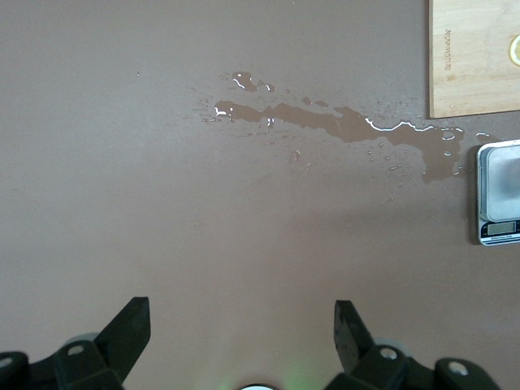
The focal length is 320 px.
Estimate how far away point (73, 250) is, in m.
0.65
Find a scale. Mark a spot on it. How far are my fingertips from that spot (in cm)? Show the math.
Where the fingertips would meet: at (242, 317), depth ≈ 16.4 cm
Scale: at (497, 158), depth ≈ 57.7 cm
Ahead = object depth − fingertip depth = 57.7 − 16.4 = 41.3 cm
Right of the fingertips ≈ 44.5 cm
Down from the fingertips ≈ -13.7 cm
Distance = √(ahead² + right² + down²) = √(41.3² + 44.5² + (-13.7)²) = 62.2 cm
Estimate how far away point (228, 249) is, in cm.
65.1
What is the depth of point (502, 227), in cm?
61.5
